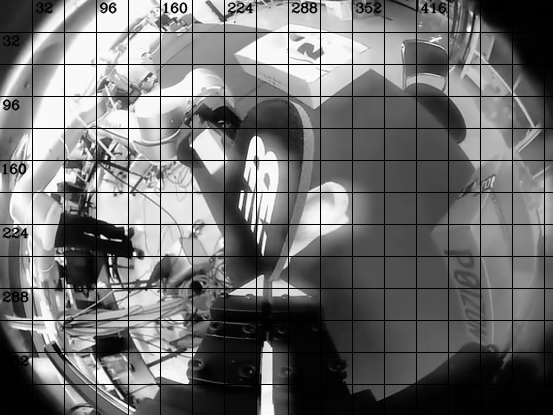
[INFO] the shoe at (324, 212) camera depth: 0.317 m
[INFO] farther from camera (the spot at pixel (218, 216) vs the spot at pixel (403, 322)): The spot at pixel (218, 216)
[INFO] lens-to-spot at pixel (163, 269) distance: 1.013 m
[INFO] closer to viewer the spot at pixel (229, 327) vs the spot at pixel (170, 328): The spot at pixel (229, 327)
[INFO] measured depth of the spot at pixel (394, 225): 0.336 m
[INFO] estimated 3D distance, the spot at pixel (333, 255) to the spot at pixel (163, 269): 1.099 m
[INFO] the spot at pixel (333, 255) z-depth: 0.373 m
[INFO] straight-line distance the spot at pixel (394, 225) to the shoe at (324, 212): 0.181 m
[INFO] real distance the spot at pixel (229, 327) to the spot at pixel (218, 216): 0.436 m
